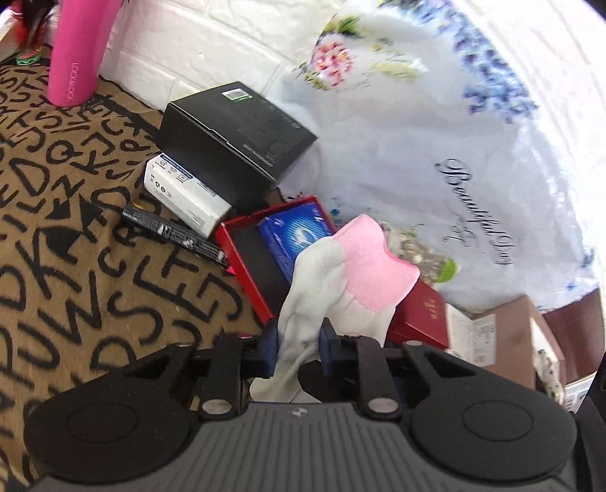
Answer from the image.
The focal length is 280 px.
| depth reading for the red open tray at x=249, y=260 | 21.1 centimeters |
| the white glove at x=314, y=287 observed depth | 14.7 centimeters |
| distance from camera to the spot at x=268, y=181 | 18.1 centimeters |
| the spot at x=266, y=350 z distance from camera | 9.8 centimeters |
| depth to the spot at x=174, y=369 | 7.3 centimeters |
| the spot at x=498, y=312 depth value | 32.3 centimeters |
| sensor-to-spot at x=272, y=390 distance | 14.1 centimeters |
